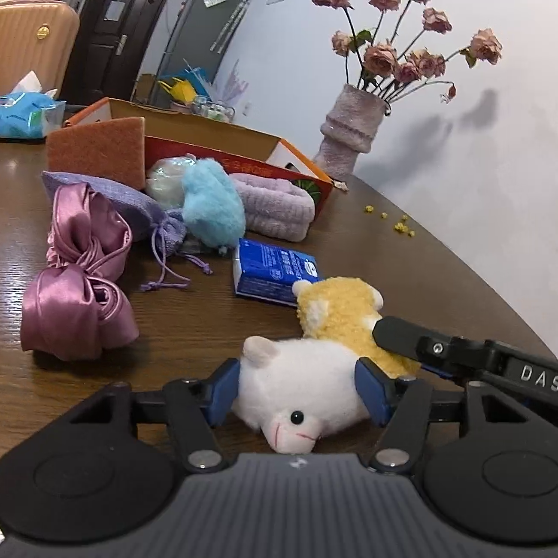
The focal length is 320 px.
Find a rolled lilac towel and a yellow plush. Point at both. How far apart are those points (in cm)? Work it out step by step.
Rolled lilac towel: at (276, 206), depth ≈ 33.3 cm
Yellow plush: at (344, 313), depth ≈ 19.5 cm
Offset in the image plane ≈ 11.4 cm
Depth offset = 33.3 - 19.5 = 13.8 cm
Total distance = sqrt(offset in the image plane^2 + depth offset^2) = sqrt(11.4^2 + 13.8^2) = 17.9 cm
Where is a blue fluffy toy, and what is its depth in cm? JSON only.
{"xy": [213, 208], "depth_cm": 25.9}
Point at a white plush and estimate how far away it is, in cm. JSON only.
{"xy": [301, 386], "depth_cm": 13.7}
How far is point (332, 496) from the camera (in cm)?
4.8
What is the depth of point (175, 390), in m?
0.091
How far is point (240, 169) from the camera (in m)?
0.333
